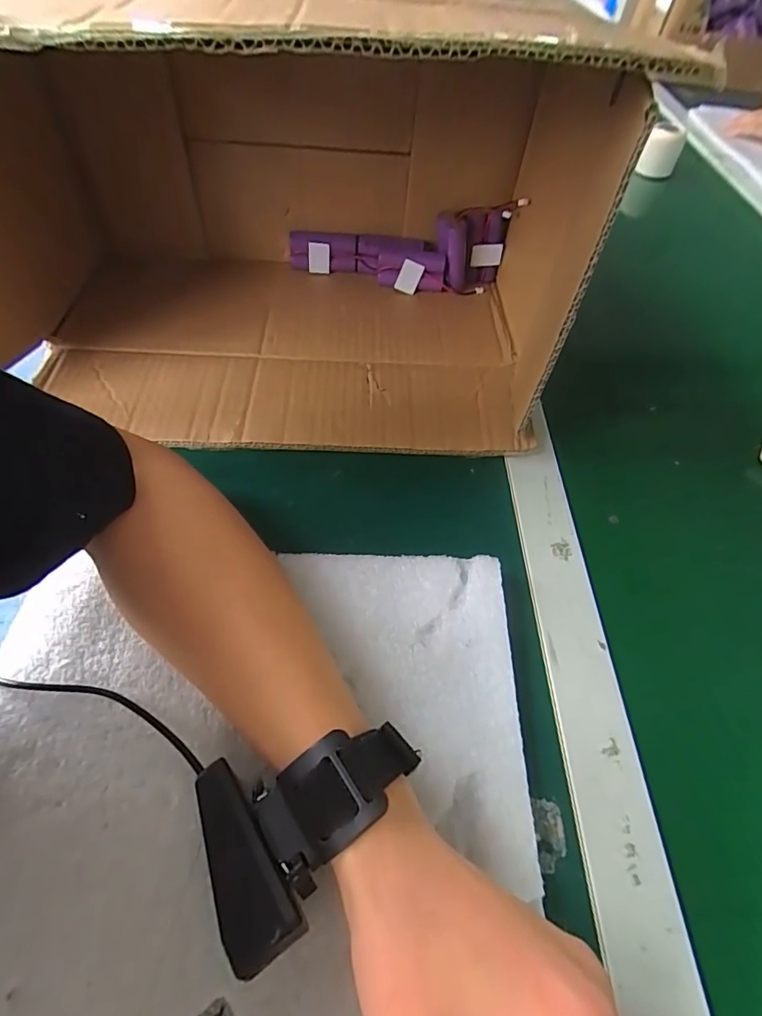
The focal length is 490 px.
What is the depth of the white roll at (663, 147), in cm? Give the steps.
Endpoints: (673, 125), (649, 179)
Physical span ≈ 8.9 cm
Span in the image = sqrt((673 - 649)^2 + (179 - 125)^2) = 59 px
Depth = focal length * physical span / span in the image = 490 * 8.9 / 59 = 73.9 cm
